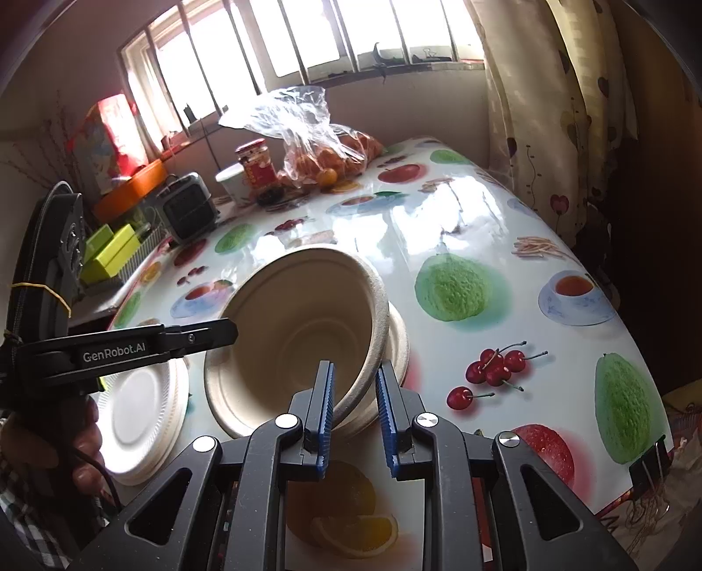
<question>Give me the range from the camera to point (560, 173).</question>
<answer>Along the camera's viewing axis, point (560, 173) is 0.360m out.</answer>
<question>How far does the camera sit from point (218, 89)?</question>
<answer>By my estimate, point (218, 89) is 0.553m from the camera.</answer>
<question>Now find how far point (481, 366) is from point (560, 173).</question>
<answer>The Euclidean distance from point (560, 173) to point (481, 366) measures 0.460m.</answer>
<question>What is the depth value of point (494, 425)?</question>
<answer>In this image, the depth of point (494, 425) is roughly 0.148m.</answer>
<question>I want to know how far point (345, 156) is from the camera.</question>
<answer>The range from the camera to point (345, 156) is 0.472m.</answer>
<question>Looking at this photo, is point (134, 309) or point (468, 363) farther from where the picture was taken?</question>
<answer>When point (134, 309) and point (468, 363) are compared by camera distance, the farther is point (134, 309).</answer>
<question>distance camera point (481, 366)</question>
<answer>In this image, the depth of point (481, 366) is roughly 0.181m.</answer>
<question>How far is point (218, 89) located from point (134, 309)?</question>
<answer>Point (218, 89) and point (134, 309) are 0.664m apart.</answer>
